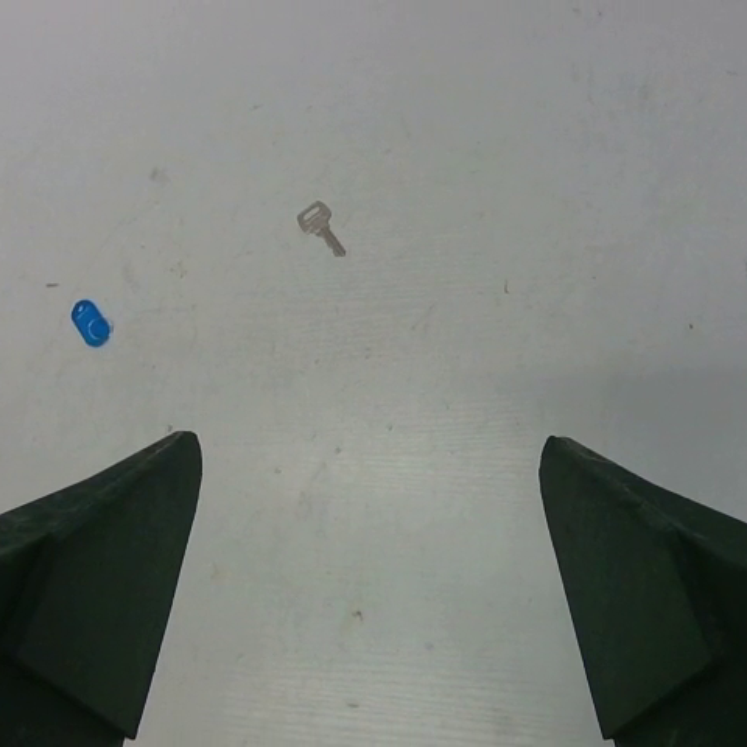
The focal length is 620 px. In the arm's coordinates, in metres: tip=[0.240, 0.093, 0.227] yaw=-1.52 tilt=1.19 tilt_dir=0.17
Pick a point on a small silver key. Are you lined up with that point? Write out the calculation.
Small silver key: pixel (313, 218)
Spot straight below the gripper: (491, 514)
Gap right in the picture ≈ -0.120 m
Gap up in the picture ≈ 0.219 m
Picture right, in the arm's axes = (cos(yaw), sin(yaw)) = (cos(-1.52), sin(-1.52)) = (0.051, -0.999)
Picture up, in the arm's axes = (-sin(yaw), cos(yaw)) = (0.999, 0.051)
Move = gap right × picture right + gap up × picture up = -0.120 × (0.051, -0.999) + 0.219 × (0.999, 0.051) = (0.213, 0.131) m
New position = tip + move = (0.240, 0.093) + (0.213, 0.131) = (0.453, 0.224) m
Length of the move = √(0.213² + 0.131²) = 0.250 m
Lined up (within 0.02 m)? 0.250 ≥ 0.02, so no
